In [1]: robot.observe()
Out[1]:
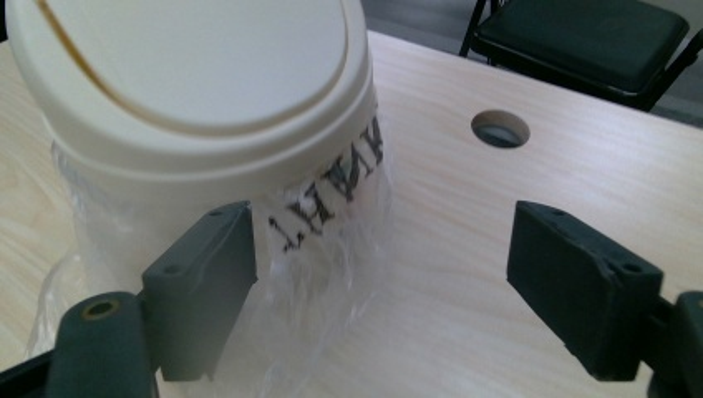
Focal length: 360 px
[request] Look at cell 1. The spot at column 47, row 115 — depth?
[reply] About 11.5 centimetres from the camera.
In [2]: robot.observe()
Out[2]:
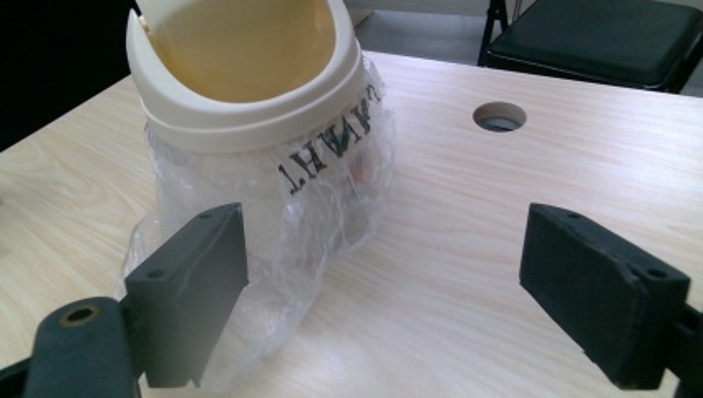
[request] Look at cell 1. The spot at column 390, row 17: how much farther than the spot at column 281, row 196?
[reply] That's about 151.0 centimetres.
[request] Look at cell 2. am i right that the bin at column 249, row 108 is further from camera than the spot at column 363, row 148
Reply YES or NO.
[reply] NO
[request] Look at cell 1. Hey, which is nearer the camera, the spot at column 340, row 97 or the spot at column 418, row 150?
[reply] The spot at column 340, row 97 sits closer.
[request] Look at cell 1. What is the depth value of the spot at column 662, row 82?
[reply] The depth is 72.1 centimetres.
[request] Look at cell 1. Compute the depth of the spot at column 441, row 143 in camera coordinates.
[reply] It's about 30.2 centimetres away.
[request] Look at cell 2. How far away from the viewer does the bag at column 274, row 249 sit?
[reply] The depth is 22.8 centimetres.
